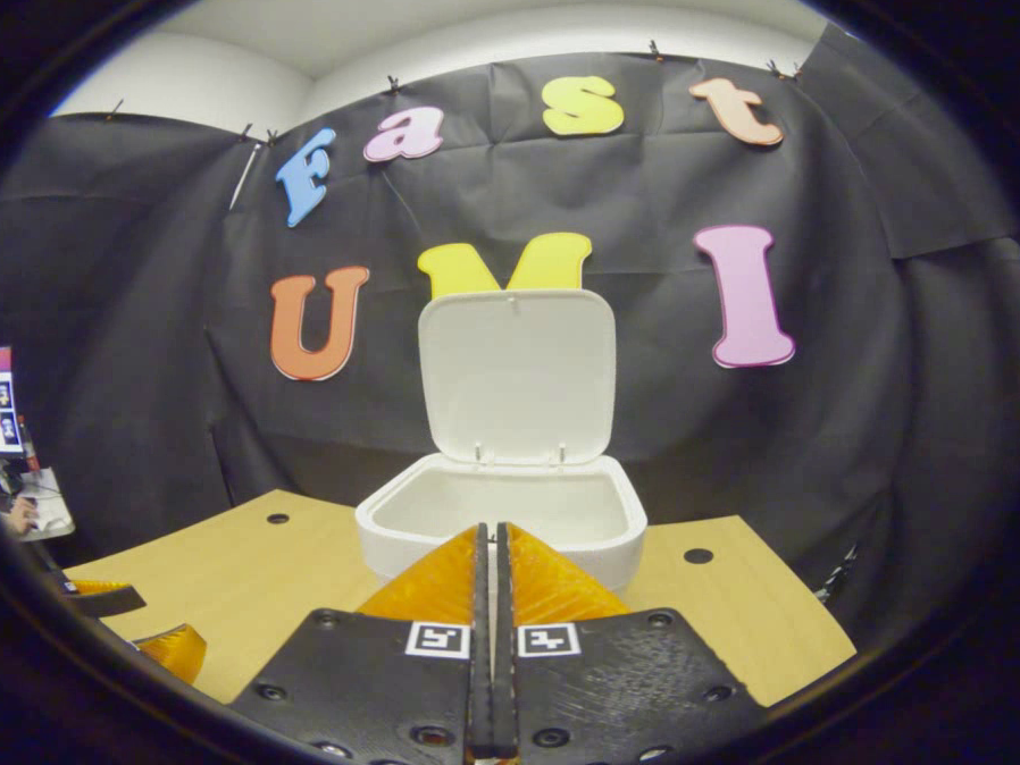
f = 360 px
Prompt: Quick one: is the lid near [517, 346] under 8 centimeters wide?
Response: Nope.

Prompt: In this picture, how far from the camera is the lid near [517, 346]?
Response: Its depth is about 35.6 centimeters.

